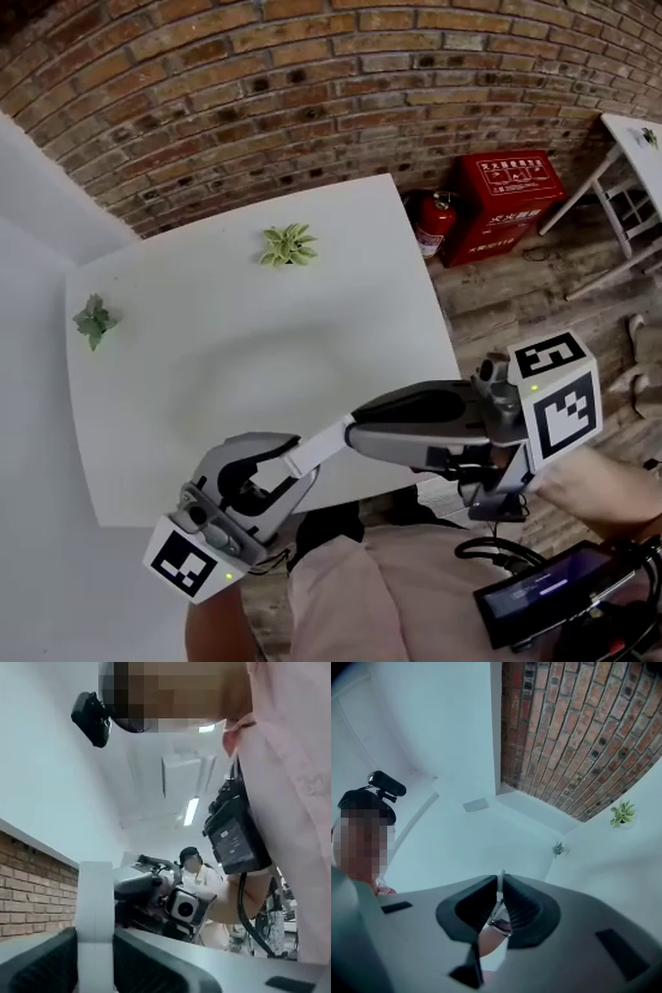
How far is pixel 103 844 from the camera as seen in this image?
6.774ft

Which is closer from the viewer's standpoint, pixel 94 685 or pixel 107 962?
pixel 107 962

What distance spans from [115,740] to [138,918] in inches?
96.27

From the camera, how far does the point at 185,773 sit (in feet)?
10.167

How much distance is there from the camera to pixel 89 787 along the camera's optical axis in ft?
6.049

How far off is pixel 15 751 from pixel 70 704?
137.4 centimetres

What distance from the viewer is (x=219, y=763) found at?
3139mm

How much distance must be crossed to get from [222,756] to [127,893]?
3246 millimetres

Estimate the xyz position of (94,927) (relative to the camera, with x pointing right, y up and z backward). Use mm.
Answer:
(-39, -61, -93)

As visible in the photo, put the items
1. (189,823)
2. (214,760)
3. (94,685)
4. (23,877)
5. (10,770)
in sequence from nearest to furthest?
(10,770)
(23,877)
(94,685)
(214,760)
(189,823)

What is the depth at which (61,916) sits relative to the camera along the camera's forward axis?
3.346ft

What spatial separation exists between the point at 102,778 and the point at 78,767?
107.3 centimetres

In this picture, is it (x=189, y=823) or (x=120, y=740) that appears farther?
(x=189, y=823)

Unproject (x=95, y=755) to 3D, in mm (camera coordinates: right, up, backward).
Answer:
(-904, 1033, -2292)

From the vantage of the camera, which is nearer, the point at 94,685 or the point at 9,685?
the point at 9,685

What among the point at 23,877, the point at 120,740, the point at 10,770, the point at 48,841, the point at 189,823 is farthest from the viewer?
the point at 189,823

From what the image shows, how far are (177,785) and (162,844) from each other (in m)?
1.680

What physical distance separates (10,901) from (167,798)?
10.612 feet

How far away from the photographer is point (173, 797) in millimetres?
3581

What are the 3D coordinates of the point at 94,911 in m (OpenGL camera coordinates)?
(-0.040, -0.052, -0.095)

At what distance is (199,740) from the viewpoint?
104.25 inches

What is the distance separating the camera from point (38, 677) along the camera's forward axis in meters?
0.924

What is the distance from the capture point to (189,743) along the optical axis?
264.0 cm
